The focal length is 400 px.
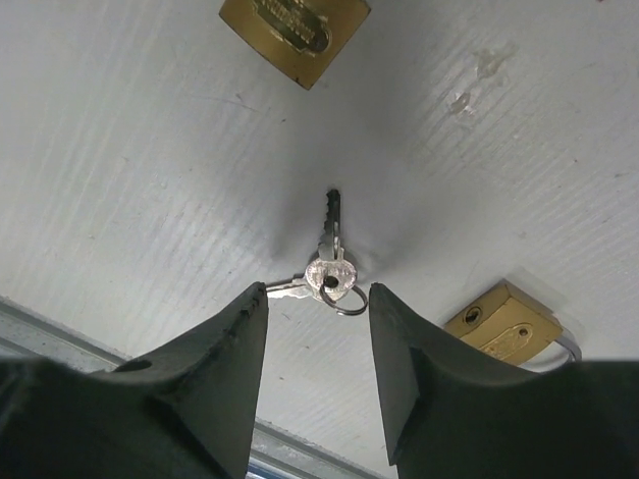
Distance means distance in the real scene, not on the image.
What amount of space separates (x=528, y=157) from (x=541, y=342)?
7.7 centimetres

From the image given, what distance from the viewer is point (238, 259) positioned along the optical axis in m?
0.16

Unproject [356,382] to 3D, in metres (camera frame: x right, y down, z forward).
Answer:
(0.018, 0.072, 0.198)

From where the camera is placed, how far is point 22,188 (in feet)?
0.48

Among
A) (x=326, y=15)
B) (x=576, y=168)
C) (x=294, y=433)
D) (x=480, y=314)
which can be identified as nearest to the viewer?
(x=326, y=15)

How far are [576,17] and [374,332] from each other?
0.11m

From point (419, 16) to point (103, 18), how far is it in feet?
0.29

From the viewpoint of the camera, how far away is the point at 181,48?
4.51 inches

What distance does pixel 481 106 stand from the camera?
0.12m

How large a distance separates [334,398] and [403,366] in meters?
0.13

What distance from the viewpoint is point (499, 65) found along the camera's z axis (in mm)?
110

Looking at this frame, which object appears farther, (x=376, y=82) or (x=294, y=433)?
(x=294, y=433)

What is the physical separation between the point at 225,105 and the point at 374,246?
71mm

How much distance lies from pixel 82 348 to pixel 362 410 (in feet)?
0.49

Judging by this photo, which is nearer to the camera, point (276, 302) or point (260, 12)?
point (260, 12)

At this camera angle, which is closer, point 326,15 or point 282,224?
point 326,15

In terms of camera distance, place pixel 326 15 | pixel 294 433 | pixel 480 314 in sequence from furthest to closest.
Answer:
pixel 294 433 → pixel 480 314 → pixel 326 15

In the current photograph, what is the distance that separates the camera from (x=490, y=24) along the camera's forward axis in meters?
0.10

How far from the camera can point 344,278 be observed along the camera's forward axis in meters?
0.16

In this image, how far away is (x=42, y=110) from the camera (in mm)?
129

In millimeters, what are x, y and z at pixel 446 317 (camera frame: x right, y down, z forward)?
(54, 33, 167)

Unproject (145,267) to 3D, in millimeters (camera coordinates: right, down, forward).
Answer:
(-72, 12, 165)

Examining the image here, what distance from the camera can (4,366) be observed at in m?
0.03
